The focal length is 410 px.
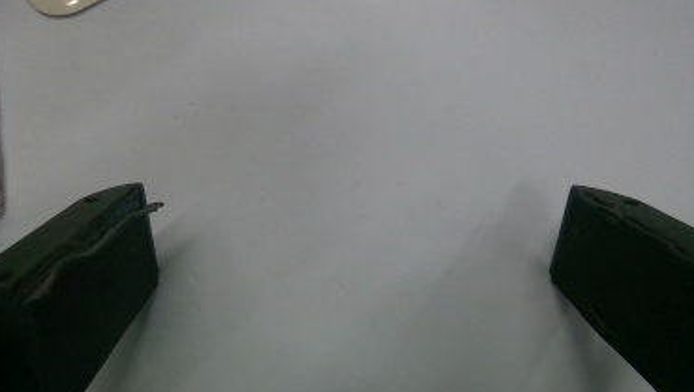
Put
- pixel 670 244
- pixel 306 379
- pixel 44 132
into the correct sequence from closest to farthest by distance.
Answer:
1. pixel 670 244
2. pixel 306 379
3. pixel 44 132

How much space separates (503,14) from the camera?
0.134 meters

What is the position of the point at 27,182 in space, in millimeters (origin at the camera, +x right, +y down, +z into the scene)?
(-82, -3, 99)

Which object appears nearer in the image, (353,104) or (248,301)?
(248,301)

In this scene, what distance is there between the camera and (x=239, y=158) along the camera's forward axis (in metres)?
0.106

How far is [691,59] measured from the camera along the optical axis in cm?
13.0

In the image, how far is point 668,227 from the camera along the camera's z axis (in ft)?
0.222

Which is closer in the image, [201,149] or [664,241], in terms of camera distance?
[664,241]

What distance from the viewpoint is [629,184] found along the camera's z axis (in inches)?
4.35

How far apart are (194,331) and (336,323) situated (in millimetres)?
32

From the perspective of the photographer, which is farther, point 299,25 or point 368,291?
point 299,25

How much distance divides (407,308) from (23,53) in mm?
131

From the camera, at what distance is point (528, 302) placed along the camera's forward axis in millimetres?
95

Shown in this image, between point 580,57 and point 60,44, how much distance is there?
0.516 feet

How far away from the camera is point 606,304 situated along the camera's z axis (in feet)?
0.247

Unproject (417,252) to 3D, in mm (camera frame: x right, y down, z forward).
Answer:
(17, 14, 99)

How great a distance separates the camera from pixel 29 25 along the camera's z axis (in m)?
0.120

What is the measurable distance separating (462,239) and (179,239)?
6.9 centimetres

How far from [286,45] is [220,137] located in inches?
1.44

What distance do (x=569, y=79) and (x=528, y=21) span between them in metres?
0.024

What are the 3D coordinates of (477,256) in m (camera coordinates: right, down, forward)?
(0.031, 0.015, 0.099)

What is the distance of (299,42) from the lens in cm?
12.4

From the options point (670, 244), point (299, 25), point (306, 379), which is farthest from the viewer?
point (299, 25)
